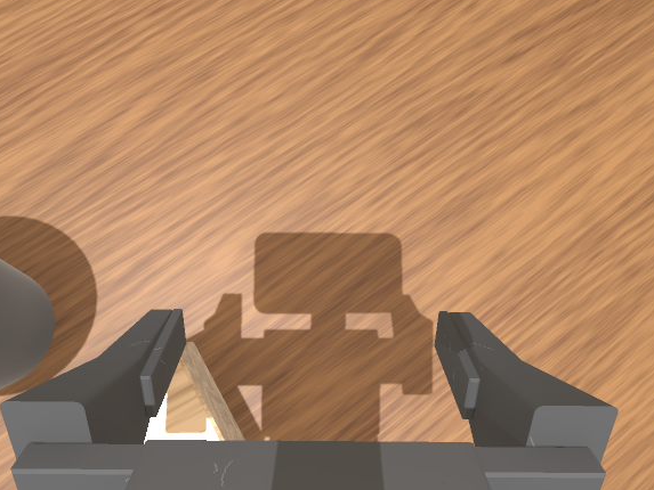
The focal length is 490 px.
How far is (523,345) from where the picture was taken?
24.1cm

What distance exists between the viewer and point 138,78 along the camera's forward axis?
0.24 metres

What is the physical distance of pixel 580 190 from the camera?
261 millimetres

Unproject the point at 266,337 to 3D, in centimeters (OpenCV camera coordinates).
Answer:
(-2.8, 4.3, 22.5)

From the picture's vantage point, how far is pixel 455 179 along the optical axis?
0.25 m

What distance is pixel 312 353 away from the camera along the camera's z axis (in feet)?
0.74

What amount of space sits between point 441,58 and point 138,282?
7.56 inches

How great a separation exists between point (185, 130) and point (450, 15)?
0.15 meters

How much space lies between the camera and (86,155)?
0.23 metres

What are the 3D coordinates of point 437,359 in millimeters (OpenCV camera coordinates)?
(53, 55, 234)

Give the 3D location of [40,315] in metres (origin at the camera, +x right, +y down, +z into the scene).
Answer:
(-0.116, 0.028, 0.194)

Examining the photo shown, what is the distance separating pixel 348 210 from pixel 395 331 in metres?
0.06

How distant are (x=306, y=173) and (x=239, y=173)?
33 millimetres

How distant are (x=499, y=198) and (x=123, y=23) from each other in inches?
8.22

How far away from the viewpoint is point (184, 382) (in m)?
0.17

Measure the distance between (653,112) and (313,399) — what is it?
241 mm

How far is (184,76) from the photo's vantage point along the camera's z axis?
0.24m

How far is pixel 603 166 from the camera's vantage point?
26.5cm
